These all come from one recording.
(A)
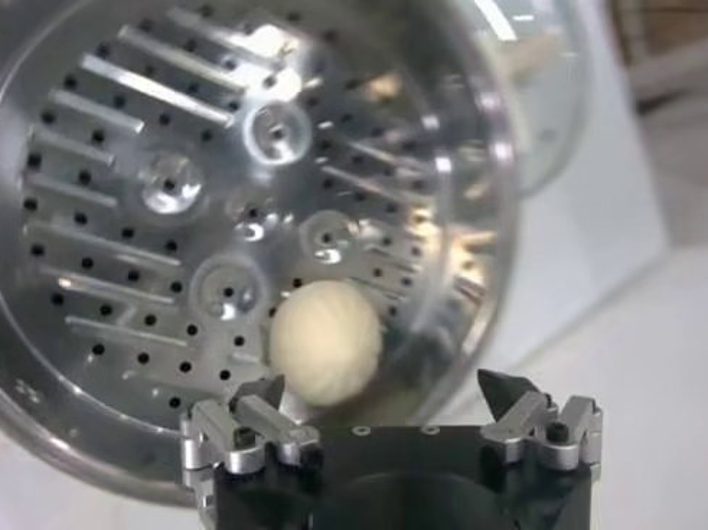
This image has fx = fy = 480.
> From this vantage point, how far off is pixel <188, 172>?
11.1 in.
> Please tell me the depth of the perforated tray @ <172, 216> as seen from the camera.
11.1 in.
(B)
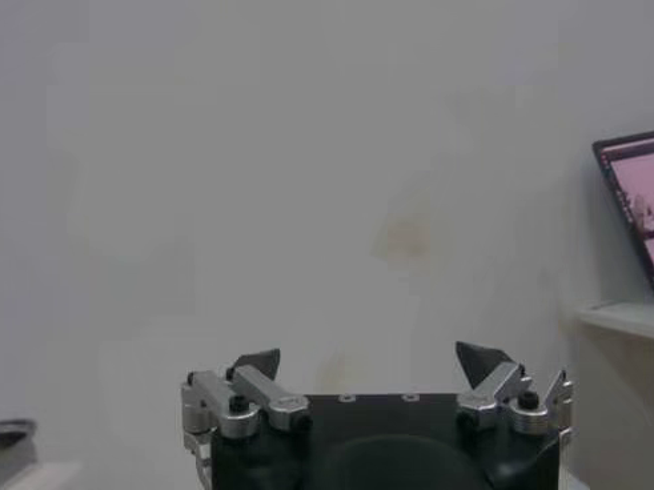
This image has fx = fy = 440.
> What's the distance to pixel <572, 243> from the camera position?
26.6 in.
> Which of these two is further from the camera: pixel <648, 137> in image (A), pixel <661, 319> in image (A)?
Pixel <648, 137> in image (A).
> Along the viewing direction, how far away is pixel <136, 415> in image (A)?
11.2 in.
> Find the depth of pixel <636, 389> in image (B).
26.3 in.
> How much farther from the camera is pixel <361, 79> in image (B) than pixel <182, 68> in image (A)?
15.0 in.
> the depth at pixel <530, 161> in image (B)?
26.7 in.
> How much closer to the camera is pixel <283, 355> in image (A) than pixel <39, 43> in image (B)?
13.9 in.
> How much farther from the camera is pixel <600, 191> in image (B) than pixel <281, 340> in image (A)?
15.7 in.
